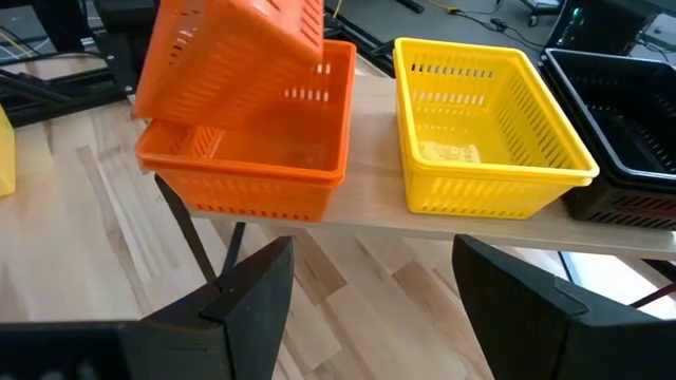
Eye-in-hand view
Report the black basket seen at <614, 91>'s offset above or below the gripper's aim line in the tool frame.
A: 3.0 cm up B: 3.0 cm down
A
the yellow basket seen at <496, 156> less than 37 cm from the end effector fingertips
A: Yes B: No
A
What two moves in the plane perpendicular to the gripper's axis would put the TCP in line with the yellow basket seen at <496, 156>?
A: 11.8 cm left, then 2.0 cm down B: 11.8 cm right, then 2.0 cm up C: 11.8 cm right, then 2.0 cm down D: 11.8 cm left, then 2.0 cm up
C
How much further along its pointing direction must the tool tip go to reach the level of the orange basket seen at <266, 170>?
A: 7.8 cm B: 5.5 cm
A
